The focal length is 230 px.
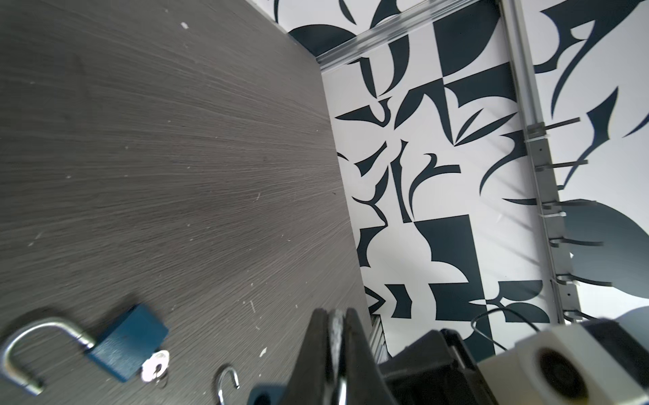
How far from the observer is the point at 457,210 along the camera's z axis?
0.58 m

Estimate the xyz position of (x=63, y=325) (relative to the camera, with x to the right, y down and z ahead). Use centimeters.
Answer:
(-17.8, 8.2, 15.0)

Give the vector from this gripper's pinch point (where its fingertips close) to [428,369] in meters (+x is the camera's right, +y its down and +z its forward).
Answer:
(0.063, 0.057, 0.054)

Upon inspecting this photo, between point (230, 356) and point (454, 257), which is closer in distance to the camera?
point (230, 356)

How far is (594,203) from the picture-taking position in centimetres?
46.9

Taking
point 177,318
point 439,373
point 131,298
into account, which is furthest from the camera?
point 177,318

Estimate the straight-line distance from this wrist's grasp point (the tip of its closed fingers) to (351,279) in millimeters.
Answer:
501

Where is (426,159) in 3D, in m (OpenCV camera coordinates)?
(0.246, -0.085, 0.599)

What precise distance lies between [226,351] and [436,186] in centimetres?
55.1

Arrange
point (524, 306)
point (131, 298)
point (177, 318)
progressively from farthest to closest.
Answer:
1. point (524, 306)
2. point (177, 318)
3. point (131, 298)

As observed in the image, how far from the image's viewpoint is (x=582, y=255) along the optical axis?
48.8cm

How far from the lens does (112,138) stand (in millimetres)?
190

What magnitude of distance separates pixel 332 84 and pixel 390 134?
0.749 ft

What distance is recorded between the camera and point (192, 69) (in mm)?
269

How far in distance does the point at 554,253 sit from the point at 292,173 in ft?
1.88

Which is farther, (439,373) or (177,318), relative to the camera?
(177,318)

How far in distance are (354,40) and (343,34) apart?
0.04m

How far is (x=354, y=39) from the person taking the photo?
24.28 inches

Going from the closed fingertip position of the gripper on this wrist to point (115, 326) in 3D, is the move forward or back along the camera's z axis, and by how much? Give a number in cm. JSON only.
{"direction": "forward", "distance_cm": 7.1}

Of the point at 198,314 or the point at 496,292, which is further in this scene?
the point at 496,292

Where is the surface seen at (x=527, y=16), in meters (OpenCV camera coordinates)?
(0.421, -0.360, 0.489)

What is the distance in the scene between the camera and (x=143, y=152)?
8.21 inches

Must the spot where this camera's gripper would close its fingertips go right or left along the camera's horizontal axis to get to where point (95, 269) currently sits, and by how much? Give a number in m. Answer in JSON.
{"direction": "left", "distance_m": 0.175}

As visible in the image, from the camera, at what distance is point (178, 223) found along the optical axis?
8.84 inches

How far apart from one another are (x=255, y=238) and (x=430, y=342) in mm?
234

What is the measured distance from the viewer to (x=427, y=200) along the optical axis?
1.990 ft

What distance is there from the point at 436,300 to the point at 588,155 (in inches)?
17.92
